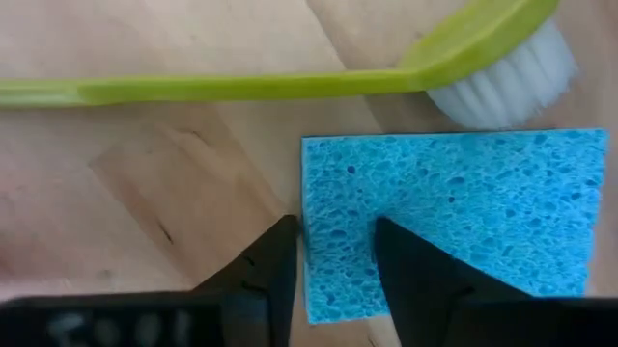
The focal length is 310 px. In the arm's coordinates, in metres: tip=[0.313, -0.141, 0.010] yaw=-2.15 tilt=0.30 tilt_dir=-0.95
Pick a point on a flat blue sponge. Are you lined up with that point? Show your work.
Flat blue sponge: pixel (463, 212)
Where the gripper would land: (340, 229)
Error right in the image ≈ 0.041 m
Error up in the image ≈ 0.007 m
Image right, in the arm's axes = (cos(yaw), sin(yaw)) = (cos(-2.15), sin(-2.15)) = (-0.547, -0.837)
Image up, in the arm's axes = (-sin(yaw), cos(yaw)) = (0.837, -0.547)
Move = error right · image right + error up · image up = 0.041 · (-0.547, -0.837) + 0.007 · (0.837, -0.547) = (-0.017, -0.038) m
Goal = tip + move = (0.313, -0.141) + (-0.017, -0.038) = (0.296, -0.179) m
Length of the move = √((-0.017)² + (-0.038)²) = 0.042 m
Lined up (within 0.02 m)? 0.042 ≥ 0.02, so no
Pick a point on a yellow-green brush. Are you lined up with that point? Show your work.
Yellow-green brush: pixel (241, 86)
Where the gripper would land: (340, 229)
Error right in the image ≈ -0.031 m
Error up in the image ≈ 0.046 m
Image right, in the arm's axes = (cos(yaw), sin(yaw)) = (cos(-2.15), sin(-2.15)) = (-0.547, -0.837)
Image up, in the arm's axes = (-sin(yaw), cos(yaw)) = (0.837, -0.547)
Move = error right · image right + error up · image up = -0.031 · (-0.547, -0.837) + 0.046 · (0.837, -0.547) = (0.055, 0.001) m
Goal = tip + move = (0.313, -0.141) + (0.055, 0.001) = (0.368, -0.140) m
Length of the move = √(0.055² + 0.001²) = 0.055 m
Lined up (within 0.02 m)? 0.055 ≥ 0.02, so no
